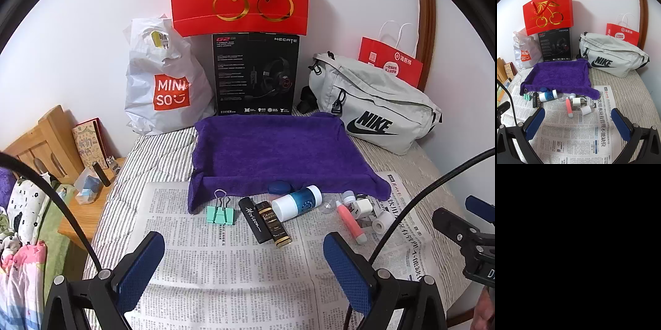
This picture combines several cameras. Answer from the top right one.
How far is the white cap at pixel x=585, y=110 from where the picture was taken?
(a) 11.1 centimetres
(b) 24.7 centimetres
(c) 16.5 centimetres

(b) 24.7 centimetres

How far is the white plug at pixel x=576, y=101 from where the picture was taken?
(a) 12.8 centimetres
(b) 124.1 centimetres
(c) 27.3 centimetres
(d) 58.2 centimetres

(c) 27.3 centimetres

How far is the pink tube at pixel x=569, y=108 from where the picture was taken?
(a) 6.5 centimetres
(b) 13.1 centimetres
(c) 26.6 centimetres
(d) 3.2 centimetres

(c) 26.6 centimetres

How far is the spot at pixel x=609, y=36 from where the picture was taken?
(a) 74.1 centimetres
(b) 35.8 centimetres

(b) 35.8 centimetres

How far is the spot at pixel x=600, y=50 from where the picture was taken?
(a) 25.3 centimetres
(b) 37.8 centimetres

(b) 37.8 centimetres

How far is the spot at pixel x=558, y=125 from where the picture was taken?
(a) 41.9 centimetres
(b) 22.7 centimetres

(b) 22.7 centimetres

